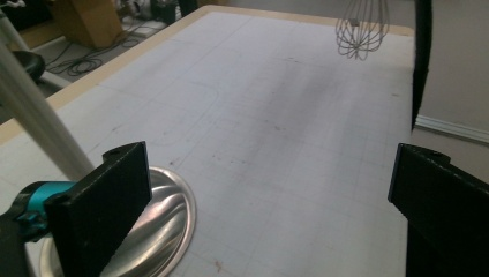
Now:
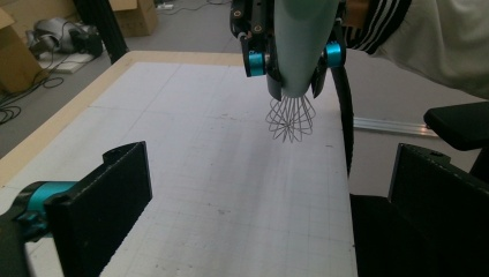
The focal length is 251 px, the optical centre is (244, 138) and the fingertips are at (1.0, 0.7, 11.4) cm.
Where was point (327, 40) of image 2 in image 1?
out of view
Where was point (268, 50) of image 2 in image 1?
out of view
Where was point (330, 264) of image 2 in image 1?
[380, 185]
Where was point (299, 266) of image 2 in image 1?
[348, 180]
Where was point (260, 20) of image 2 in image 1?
out of view
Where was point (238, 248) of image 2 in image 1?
[289, 157]
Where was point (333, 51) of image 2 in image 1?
out of view
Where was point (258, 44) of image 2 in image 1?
out of view
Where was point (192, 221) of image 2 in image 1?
[248, 130]
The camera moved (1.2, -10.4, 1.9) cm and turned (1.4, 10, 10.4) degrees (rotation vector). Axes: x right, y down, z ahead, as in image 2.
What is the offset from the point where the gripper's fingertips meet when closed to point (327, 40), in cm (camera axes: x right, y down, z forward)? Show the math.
In image 1: out of view, so can't triangulate
Depth ≈ 11.1 cm
Right of the camera = (x - centre x) * depth / focal length = (327 - 244) * 11.1 / 251 = 3.7 cm
Down from the camera = (y - centre y) * depth / focal length = (40 - 138) * 11.1 / 251 = -4.3 cm
Offset = (right, down, depth) - fingertips = (3.7, -4.3, 11.1) - (1.0, 0.7, 11.4) = (2.7, -5.0, -0.3) cm
Would the fingertips close on that exact spot? no
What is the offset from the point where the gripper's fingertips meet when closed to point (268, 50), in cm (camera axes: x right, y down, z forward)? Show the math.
In image 1: out of view, so can't triangulate
Depth ≈ 17.2 cm
Right of the camera = (x - centre x) * depth / focal length = (268 - 244) * 17.2 / 251 = 1.6 cm
Down from the camera = (y - centre y) * depth / focal length = (50 - 138) * 17.2 / 251 = -6.0 cm
Offset = (right, down, depth) - fingertips = (1.6, -6.0, 17.2) - (1.0, 0.7, 11.4) = (0.6, -6.7, 5.8) cm
Would the fingertips close on that exact spot? no
